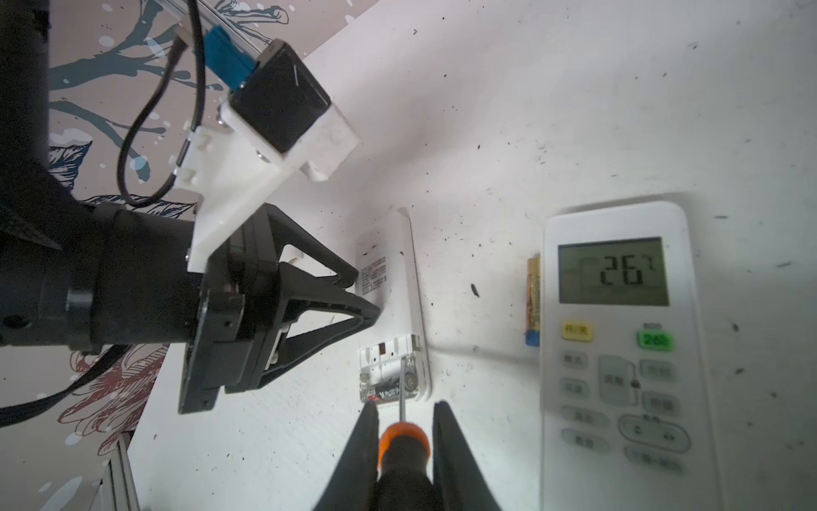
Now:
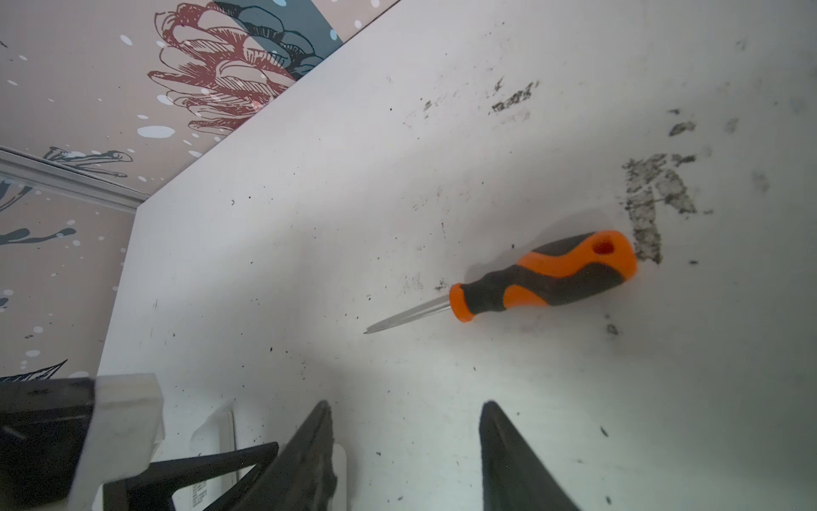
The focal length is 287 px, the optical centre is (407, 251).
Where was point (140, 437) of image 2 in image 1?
moved
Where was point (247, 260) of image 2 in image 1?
[436, 76]
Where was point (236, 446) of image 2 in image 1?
[413, 250]
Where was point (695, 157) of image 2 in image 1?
out of view
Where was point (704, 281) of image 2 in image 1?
out of view
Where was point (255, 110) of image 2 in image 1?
out of view
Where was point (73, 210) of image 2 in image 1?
hidden
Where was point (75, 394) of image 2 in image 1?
moved
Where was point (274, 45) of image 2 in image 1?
out of view
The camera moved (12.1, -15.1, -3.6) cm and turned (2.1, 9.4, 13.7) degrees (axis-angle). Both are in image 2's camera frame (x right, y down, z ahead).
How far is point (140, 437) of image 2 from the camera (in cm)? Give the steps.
In image 1: it moved, so can't triangulate
Depth: about 10.9 cm
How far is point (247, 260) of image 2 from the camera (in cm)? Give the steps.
In image 1: (436, 76)
Lens distortion: small, but non-square pixels can throw off triangulation
Depth: about 31.0 cm
